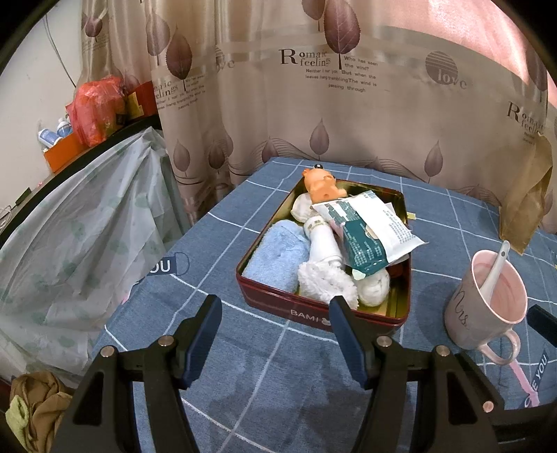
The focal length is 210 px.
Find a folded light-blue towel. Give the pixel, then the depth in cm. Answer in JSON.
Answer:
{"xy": [274, 254], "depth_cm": 24.2}

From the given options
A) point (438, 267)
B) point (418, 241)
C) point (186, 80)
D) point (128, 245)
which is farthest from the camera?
point (128, 245)

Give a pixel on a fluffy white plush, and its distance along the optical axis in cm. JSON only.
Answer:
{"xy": [325, 280], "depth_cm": 17.6}

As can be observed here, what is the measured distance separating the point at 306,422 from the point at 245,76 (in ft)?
1.996

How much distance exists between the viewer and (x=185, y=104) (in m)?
0.437

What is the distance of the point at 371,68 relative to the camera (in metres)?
0.291

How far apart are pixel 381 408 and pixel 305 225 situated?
227mm

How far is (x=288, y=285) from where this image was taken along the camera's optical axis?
21.0cm

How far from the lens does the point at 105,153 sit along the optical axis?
444mm

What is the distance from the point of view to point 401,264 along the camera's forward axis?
214 mm

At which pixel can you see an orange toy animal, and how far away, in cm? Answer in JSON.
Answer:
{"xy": [321, 184], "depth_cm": 27.7}

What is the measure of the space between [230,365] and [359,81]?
0.515 meters

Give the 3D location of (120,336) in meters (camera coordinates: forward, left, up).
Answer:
(0.198, 0.196, -0.123)

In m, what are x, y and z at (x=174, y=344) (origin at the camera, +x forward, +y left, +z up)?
(0.069, 0.039, -0.040)

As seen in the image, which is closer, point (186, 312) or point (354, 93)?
point (186, 312)

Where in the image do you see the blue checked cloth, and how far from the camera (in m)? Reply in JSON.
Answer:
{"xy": [208, 244], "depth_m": 0.311}

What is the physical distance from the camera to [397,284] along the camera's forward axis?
21.7 centimetres

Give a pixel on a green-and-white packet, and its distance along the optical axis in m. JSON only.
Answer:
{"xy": [366, 229], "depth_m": 0.209}

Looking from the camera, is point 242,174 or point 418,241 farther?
point 242,174

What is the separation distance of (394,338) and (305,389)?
106mm

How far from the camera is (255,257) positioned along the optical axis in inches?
9.17

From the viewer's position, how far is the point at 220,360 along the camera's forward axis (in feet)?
0.610

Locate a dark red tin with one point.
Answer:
(323, 313)
